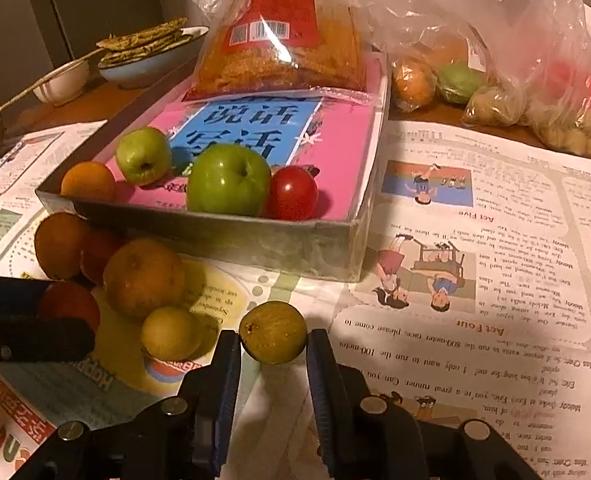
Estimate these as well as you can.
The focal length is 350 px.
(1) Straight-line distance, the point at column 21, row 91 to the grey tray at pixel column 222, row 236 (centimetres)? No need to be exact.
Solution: about 114 cm
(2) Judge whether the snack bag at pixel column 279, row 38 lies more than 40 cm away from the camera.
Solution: no
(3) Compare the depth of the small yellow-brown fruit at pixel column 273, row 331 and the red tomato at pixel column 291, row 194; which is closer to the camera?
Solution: the small yellow-brown fruit
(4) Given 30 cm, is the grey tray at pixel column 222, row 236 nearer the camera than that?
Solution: yes
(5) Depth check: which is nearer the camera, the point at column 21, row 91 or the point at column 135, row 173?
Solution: the point at column 135, row 173
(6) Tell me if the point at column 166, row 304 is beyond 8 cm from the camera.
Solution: yes
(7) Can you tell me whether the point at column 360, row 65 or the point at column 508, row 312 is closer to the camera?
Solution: the point at column 508, row 312
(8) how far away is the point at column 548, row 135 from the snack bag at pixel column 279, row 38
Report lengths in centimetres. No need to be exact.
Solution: about 25 cm
